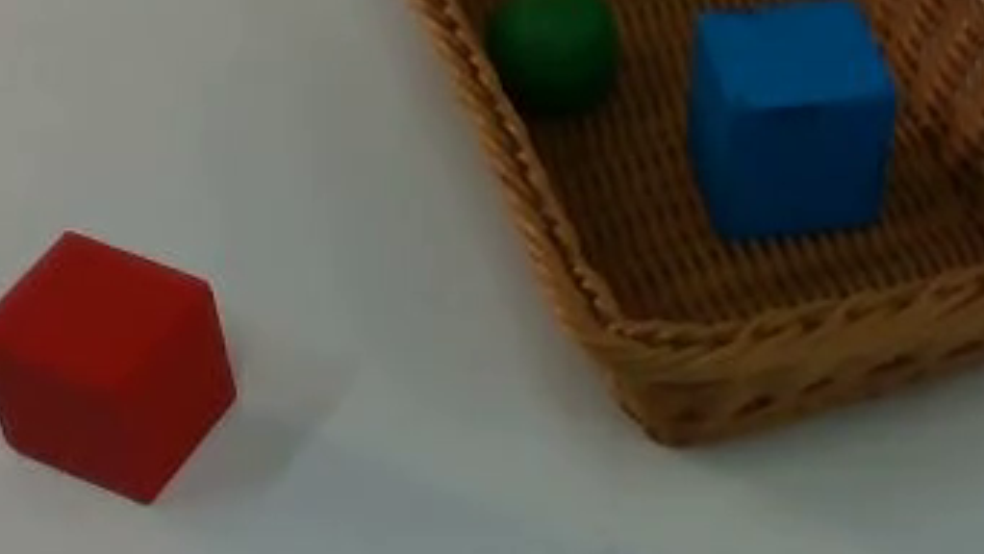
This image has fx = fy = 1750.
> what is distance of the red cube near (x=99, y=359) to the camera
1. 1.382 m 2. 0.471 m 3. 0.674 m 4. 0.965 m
2
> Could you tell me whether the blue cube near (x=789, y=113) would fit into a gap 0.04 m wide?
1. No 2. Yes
1
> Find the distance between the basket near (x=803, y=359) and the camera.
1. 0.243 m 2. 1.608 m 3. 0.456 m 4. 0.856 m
3
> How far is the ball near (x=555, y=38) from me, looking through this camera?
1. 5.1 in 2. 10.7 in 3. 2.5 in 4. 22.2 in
4
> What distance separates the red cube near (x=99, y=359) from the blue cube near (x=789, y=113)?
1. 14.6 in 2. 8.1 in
2
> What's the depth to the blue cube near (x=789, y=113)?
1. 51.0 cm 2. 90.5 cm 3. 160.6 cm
1
